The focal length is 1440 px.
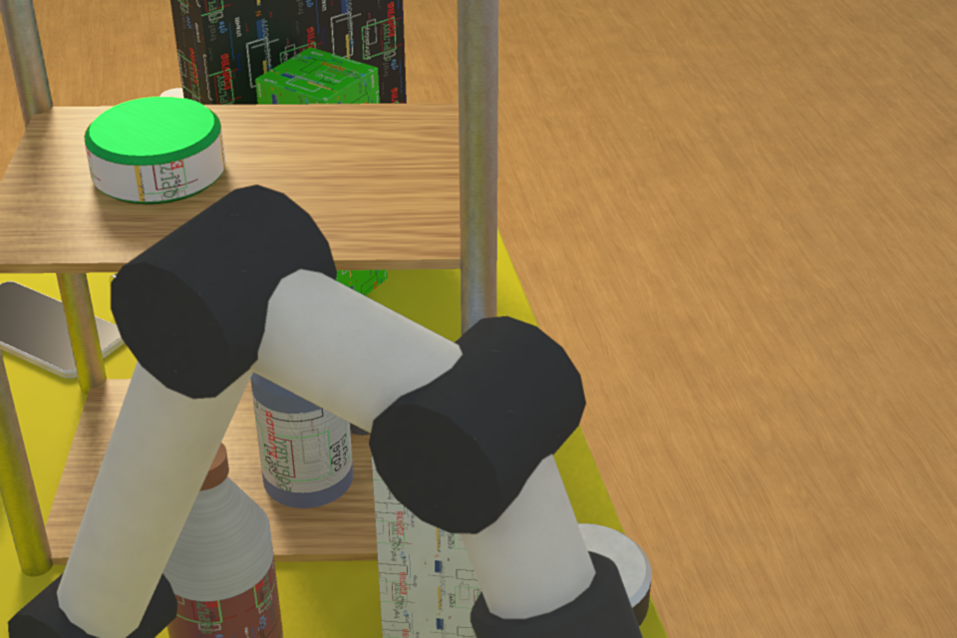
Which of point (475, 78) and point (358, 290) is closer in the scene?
point (475, 78)

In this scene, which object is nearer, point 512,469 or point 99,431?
point 512,469

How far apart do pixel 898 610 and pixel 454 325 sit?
3.046ft

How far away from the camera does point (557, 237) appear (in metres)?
2.566

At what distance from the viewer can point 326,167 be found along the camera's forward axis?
36.65 inches

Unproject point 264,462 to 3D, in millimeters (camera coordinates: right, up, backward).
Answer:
(-150, -101, -1015)

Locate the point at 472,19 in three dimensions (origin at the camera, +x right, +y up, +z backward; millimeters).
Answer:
(-3, 155, -745)

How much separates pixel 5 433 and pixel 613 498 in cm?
123.0

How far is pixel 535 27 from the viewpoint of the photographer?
327.6 cm

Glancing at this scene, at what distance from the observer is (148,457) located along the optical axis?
574 mm

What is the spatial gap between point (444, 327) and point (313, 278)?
693 millimetres

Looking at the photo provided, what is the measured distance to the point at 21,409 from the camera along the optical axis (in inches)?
44.21

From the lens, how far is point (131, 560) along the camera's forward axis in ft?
2.079

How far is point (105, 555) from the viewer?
634mm

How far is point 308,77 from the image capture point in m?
1.132

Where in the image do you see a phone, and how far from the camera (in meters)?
(44,330), 1.192 meters

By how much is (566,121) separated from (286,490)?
1.995 metres

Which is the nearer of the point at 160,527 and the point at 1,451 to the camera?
the point at 160,527
